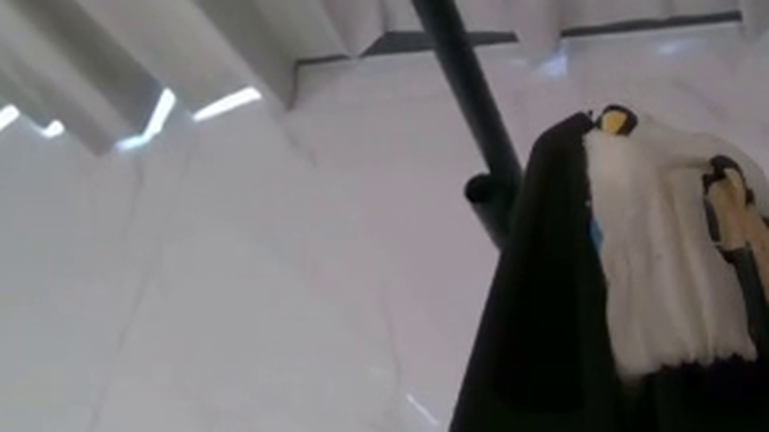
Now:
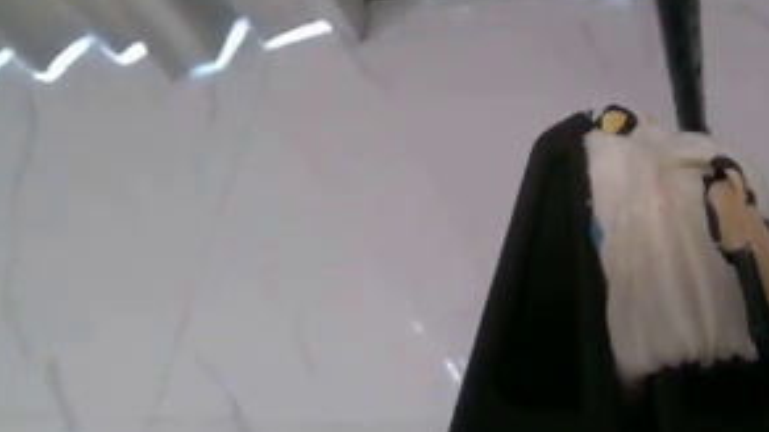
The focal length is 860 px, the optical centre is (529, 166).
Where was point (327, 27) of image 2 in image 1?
[257, 95]
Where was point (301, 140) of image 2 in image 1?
[223, 222]
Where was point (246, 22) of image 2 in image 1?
[171, 93]
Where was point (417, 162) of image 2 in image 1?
[338, 249]
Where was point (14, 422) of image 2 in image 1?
out of view
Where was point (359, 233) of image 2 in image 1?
[275, 327]
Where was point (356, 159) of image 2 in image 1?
[277, 245]
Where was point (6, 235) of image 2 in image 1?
out of view
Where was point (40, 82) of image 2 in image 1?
out of view
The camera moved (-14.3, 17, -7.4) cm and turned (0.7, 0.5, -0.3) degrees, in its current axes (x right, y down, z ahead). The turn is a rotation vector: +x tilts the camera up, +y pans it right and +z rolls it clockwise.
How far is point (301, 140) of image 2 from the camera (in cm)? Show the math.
In image 1: (223, 222)
Lens distortion: small
Corrected for the turn = (223, 222) rotated by (-0.7, -0.5, 0.3) degrees = (214, 231)
Disparity in y = 231 − 140 = 91 px
Pixels from centre = 231 − 166 = 65 px
Depth = (focal length × move down − pixels from centre × move ahead) ÷ disparity = (860 × 17 − 65 × (-7.4)) ÷ 91 = (14620 − (-481)) ÷ 91 = 15101 ÷ 91 = 165.9 cm
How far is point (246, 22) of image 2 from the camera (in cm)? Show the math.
In image 1: (171, 93)
Lens distortion: small
Corrected for the turn = (171, 93) rotated by (-0.7, -0.5, 0.3) degrees = (163, 101)
Disparity in x = 163 − 246 = -83 px
Pixels from centre = 163 − 529 = -366 px
Depth = (focal length × move right − pixels from centre × move ahead) ÷ disparity = (860 × (-14.3) − (-366) × (-7.4)) ÷ (-83) = (-12298 − 2708.4) ÷ (-83) = -15006.4 ÷ (-83) = 180.8 cm
